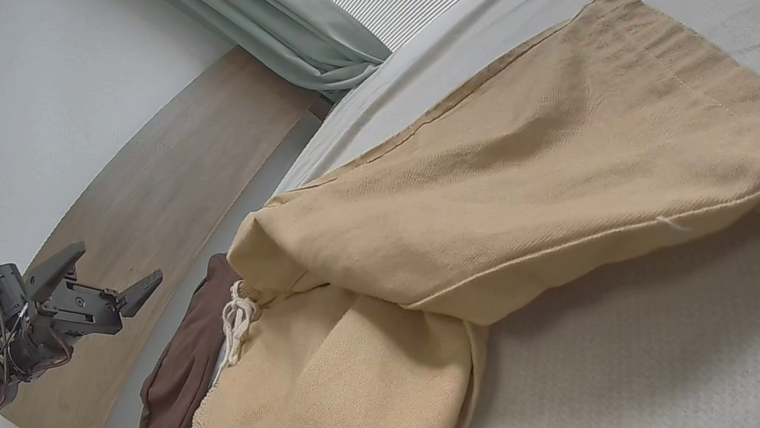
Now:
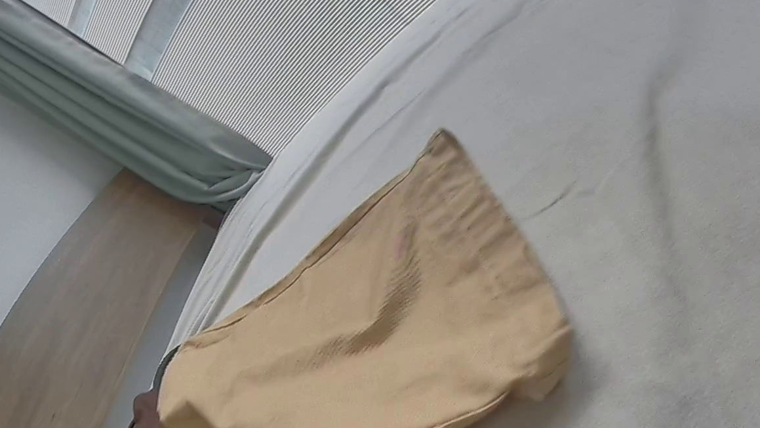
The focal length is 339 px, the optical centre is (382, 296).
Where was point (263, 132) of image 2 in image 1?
[386, 27]
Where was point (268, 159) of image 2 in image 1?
[387, 52]
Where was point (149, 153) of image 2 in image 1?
[264, 33]
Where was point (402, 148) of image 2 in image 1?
[560, 8]
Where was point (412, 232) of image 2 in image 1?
[578, 63]
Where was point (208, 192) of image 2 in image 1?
[320, 79]
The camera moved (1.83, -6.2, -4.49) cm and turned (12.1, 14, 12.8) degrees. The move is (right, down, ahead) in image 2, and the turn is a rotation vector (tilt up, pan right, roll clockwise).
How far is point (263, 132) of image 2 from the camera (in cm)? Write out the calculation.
Same point in image 1: (386, 27)
Lens distortion: too large to triangulate
Depth ≈ 117.9 cm
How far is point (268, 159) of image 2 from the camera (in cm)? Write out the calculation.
Same point in image 1: (387, 52)
Lens distortion: too large to triangulate
Depth ≈ 124.4 cm
